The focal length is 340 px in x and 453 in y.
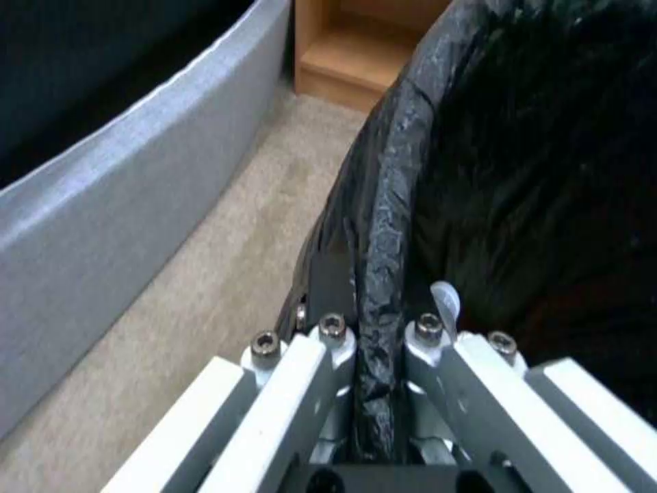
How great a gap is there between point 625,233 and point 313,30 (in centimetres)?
74.7

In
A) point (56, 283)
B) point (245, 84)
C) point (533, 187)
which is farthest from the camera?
point (245, 84)

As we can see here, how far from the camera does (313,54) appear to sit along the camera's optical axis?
77.7 cm

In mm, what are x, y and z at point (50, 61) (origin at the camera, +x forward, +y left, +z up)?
(318, 269, 133)

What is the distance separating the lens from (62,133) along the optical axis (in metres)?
0.350

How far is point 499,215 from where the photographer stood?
21.0cm

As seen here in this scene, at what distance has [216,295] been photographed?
49.1 cm

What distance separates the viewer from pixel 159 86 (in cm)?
43.7

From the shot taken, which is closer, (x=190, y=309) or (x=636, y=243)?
(x=636, y=243)

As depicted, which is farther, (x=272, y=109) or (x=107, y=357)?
(x=272, y=109)

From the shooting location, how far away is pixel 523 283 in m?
0.220

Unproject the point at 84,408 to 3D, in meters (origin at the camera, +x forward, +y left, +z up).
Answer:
(0.391, 0.291, -0.145)

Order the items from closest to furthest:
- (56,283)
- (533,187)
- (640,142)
(640,142), (533,187), (56,283)

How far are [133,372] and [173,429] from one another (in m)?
0.425

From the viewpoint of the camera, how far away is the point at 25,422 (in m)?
0.377

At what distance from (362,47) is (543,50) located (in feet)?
2.400

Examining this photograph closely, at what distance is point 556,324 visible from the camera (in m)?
0.215

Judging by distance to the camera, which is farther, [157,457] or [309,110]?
[309,110]

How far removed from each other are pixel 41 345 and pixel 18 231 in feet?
0.360

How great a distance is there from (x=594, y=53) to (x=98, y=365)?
1.730ft

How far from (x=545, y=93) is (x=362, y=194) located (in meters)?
0.118

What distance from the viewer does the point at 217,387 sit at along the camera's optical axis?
0.252 ft

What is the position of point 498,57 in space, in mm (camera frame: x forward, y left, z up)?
(148, -76, 63)
